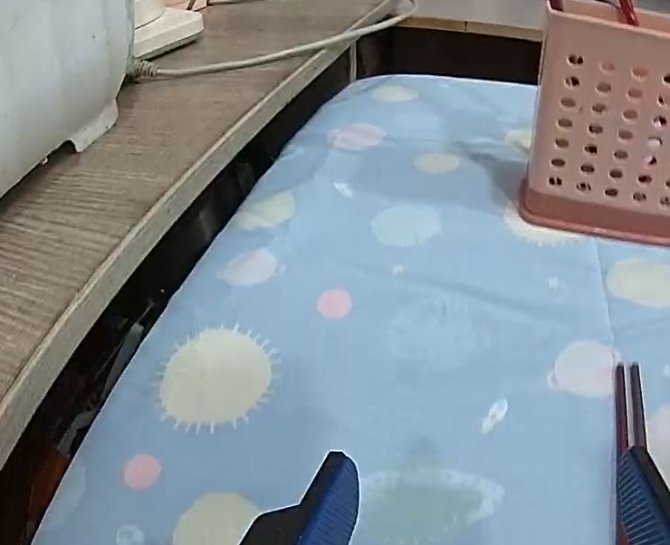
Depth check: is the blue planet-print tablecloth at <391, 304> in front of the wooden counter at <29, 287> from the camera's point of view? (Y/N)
N.

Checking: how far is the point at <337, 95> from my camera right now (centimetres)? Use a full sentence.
The camera is separated from the point at <337, 95> by 54.9 cm.

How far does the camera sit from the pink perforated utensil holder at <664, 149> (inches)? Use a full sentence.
Relative to the camera, the pink perforated utensil holder at <664, 149> sits at a depth of 11.4 in.

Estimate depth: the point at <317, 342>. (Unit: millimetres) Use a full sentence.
The distance from the camera to the point at <317, 342> is 297 mm.

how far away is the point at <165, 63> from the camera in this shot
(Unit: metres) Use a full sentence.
Relative to the camera, the point at <165, 63> sits at a depth of 0.488 m.

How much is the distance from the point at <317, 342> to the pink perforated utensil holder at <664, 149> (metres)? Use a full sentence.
Going straight from the point at <317, 342> to the pink perforated utensil holder at <664, 149> covers 0.235 m.

